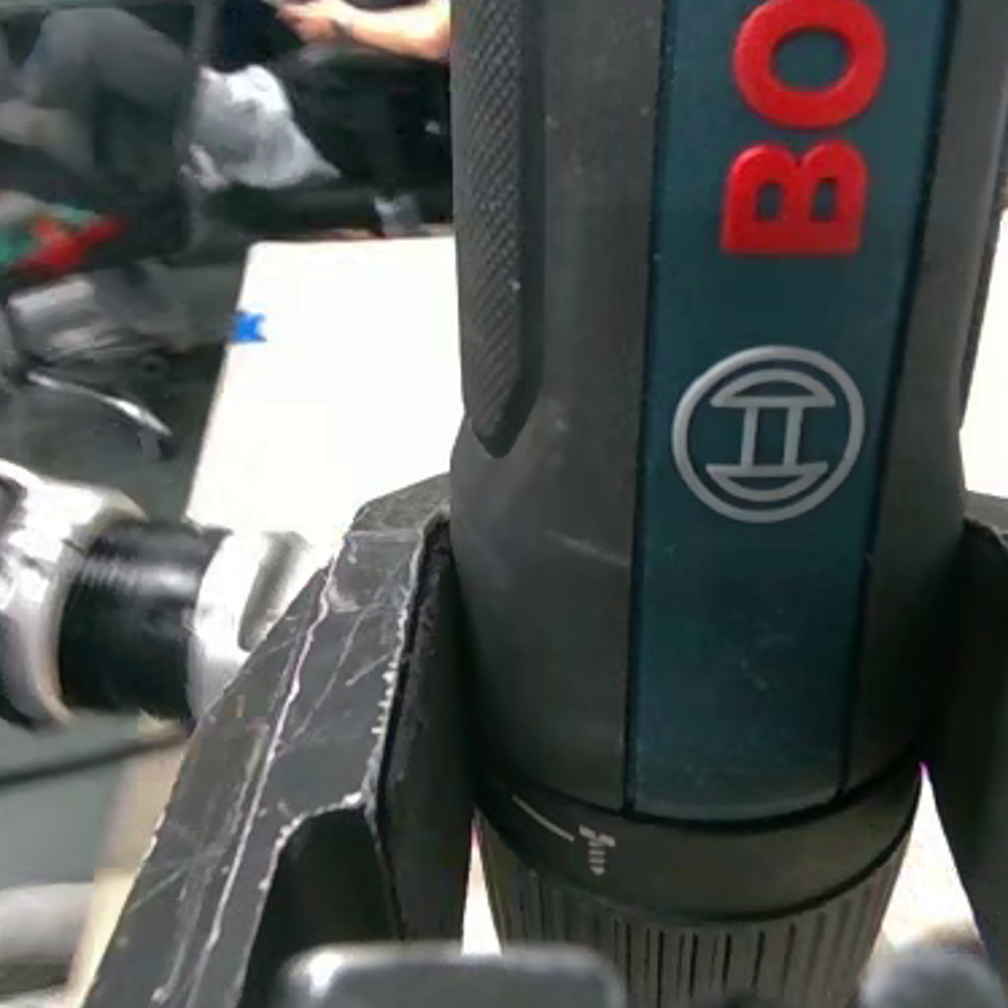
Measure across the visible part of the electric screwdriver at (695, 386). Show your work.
Physical size ~ 3.2 cm
Opposite edges: (465, 386), (963, 388)
Size in the image = sqrt((963 - 465)**2 + (388 - 386)**2) = 498 px
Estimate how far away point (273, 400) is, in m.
0.552
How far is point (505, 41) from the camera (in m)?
0.060
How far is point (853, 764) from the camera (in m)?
0.077
